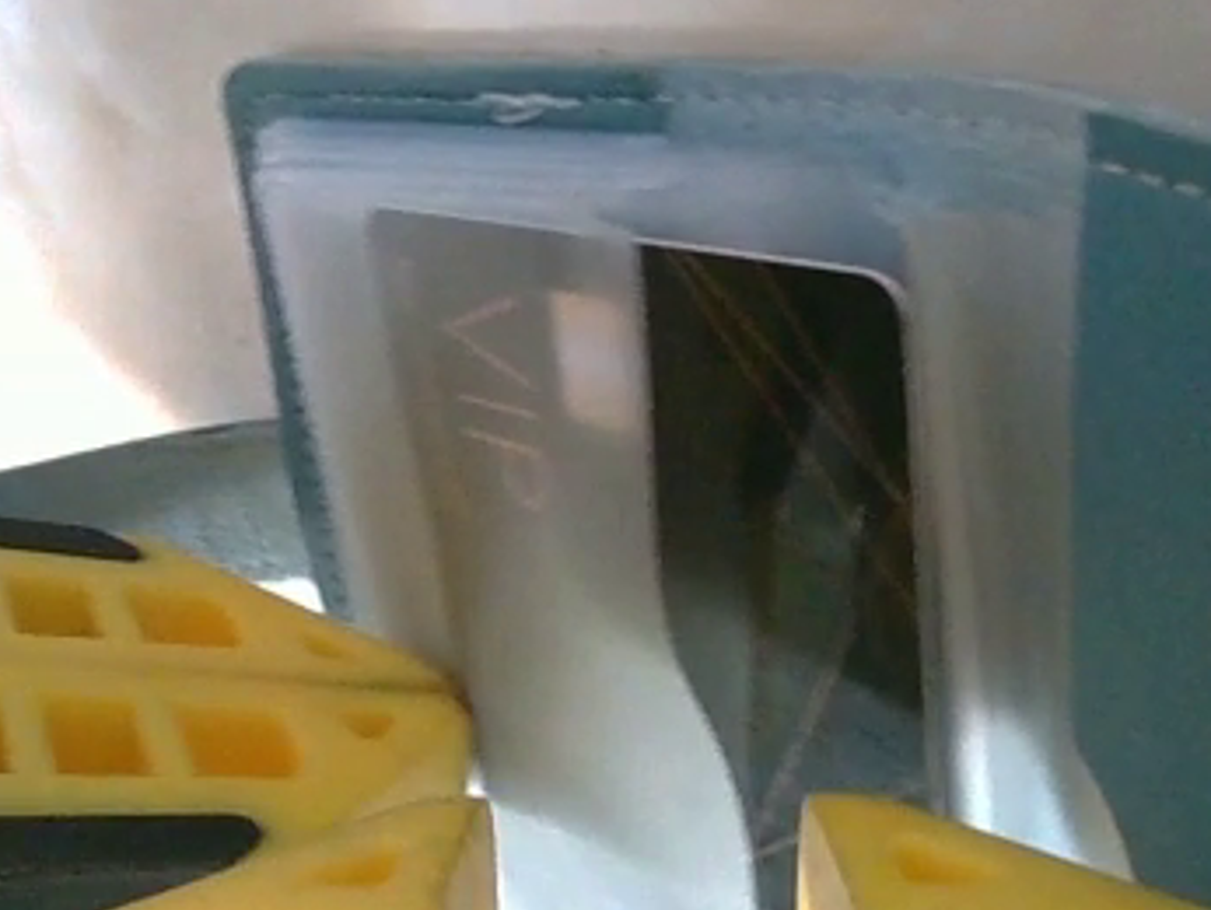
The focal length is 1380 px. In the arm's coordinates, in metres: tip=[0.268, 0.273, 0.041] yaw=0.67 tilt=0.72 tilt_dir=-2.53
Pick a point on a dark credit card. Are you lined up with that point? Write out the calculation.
Dark credit card: pixel (764, 432)
Spot straight below the gripper: (788, 741)
Error right in the picture ≈ -0.004 m
Error up in the picture ≈ 0.025 m
Picture right, in the arm's axes = (cos(yaw), sin(yaw)) = (cos(0.67), sin(0.67)) = (0.784, 0.621)
Picture up, in the arm's axes = (-sin(yaw), cos(yaw)) = (-0.621, 0.784)
Move = error right × picture right + error up × picture up = -0.004 × (0.784, 0.621) + 0.025 × (-0.621, 0.784) = (-0.019, 0.017) m
Goal = tip + move = (0.268, 0.273) + (-0.019, 0.017) = (0.249, 0.290) m
Length of the move = √((-0.019)² + 0.017²) = 0.025 m
Lined up (within 0.02 m)? 0.025 ≥ 0.02, so no
